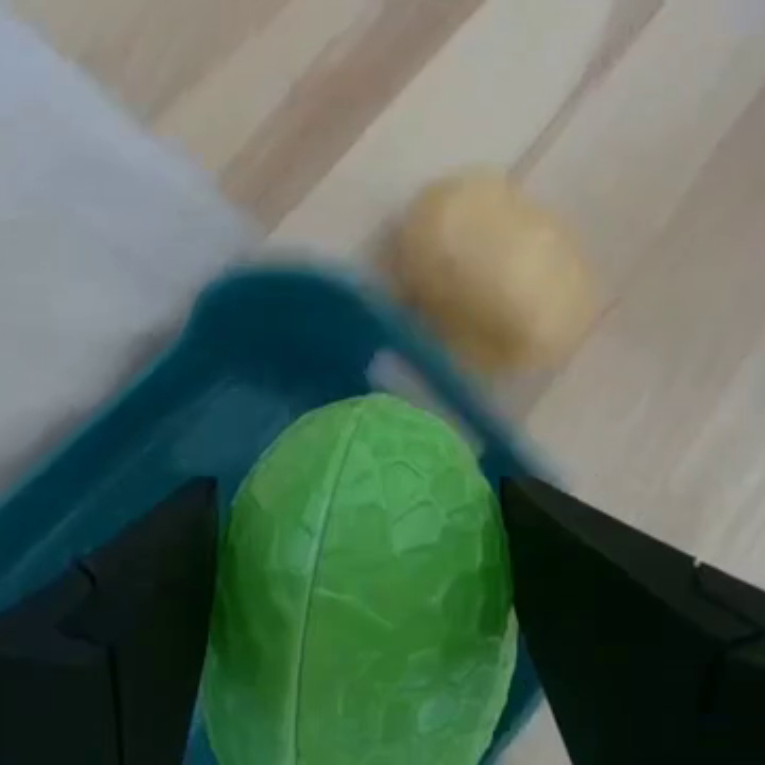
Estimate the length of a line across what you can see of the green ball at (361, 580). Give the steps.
Physical size ≈ 3.9 cm
Edges: (219, 580), (508, 580)
Size in the image = 508 - 219 = 289 px
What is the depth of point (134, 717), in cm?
6.5
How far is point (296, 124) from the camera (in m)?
0.200
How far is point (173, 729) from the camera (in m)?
0.078
